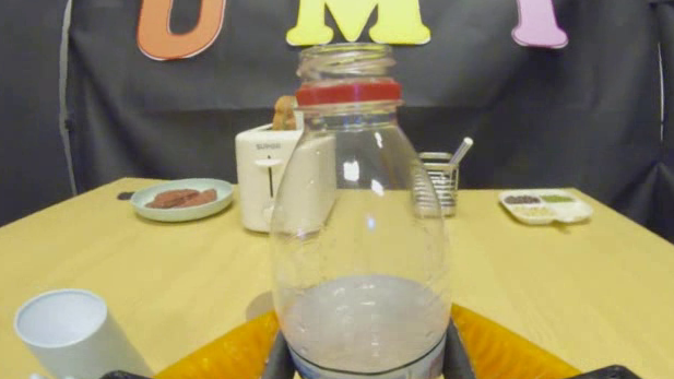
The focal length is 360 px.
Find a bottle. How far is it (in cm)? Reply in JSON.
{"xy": [356, 215], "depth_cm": 9.7}
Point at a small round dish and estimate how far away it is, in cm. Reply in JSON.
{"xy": [181, 213], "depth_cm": 54.0}
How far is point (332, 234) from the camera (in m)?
0.10
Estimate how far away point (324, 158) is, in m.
0.10
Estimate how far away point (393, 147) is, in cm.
10.2
